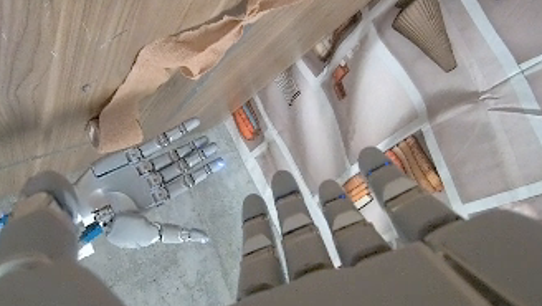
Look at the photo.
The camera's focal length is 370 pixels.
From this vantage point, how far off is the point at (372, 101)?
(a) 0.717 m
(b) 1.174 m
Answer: (a)
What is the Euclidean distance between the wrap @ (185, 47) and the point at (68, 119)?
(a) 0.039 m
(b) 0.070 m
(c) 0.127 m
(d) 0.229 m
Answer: (d)
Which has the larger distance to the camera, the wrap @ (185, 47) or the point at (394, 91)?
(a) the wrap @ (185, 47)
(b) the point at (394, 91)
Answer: (b)
